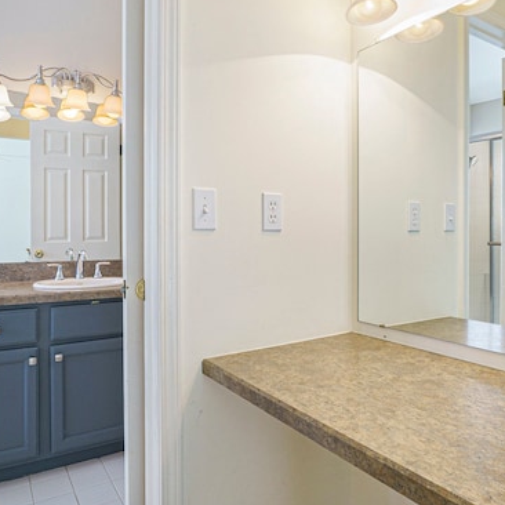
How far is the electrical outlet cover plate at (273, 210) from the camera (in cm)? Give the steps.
Edges: (272, 192), (272, 232)
Actual span ≈ 12.0 cm
Apparent span = 232 − 192 = 40 px
Focal length ≈ 430 px
Depth = focal length × actual span ÷ apparent span = 430 × 12.0 ÷ 40 = 129.0 cm
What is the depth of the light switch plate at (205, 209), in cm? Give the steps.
Edges: (203, 187), (203, 230)
Actual span ≈ 11.9 cm
Apparent span = 230 − 187 = 43 px
Depth = focal length × actual span ÷ apparent span = 430 × 11.9 ÷ 43 = 119.0 cm
